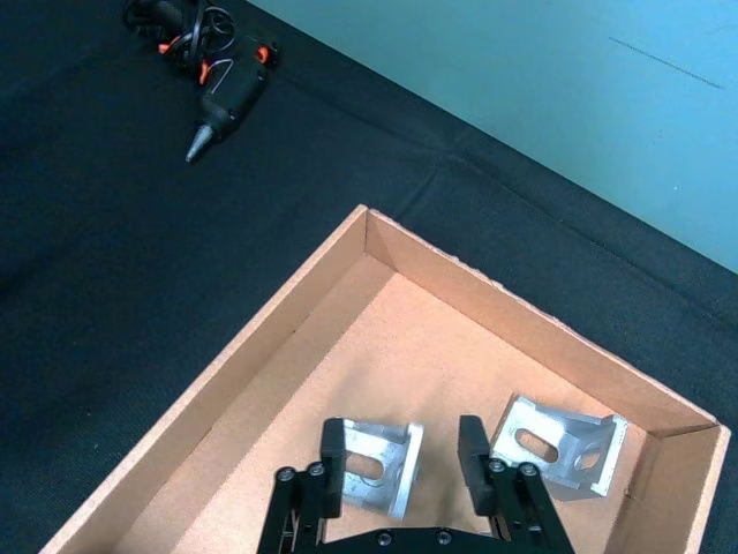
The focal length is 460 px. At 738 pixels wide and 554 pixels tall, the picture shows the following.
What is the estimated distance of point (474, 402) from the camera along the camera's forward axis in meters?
0.23

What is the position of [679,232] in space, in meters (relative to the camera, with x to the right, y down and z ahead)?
(0.408, -0.059, 0.589)

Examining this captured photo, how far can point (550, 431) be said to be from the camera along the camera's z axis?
228 mm

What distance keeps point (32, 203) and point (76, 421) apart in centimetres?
14.4

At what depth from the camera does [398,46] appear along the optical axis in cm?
66.8

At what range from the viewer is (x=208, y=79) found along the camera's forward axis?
311 mm

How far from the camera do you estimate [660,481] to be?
0.690 ft

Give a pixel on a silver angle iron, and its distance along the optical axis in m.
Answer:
(378, 480), 0.210 m

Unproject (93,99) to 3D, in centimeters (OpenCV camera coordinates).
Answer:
(-19.5, -12.7, 32.0)

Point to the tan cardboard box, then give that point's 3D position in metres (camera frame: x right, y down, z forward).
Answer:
(290, 335), at (-0.042, 0.031, 0.243)

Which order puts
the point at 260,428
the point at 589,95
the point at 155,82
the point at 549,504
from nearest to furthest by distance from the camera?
the point at 549,504 → the point at 260,428 → the point at 155,82 → the point at 589,95

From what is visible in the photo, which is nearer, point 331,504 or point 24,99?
point 331,504

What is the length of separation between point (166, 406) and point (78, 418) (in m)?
0.04

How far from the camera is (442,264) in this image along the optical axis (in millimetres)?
237

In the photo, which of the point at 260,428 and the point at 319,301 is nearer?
the point at 260,428

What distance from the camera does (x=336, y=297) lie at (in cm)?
25.8

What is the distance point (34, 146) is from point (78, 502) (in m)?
0.23

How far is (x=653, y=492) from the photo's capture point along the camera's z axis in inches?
8.28

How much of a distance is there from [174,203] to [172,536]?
18.5 centimetres
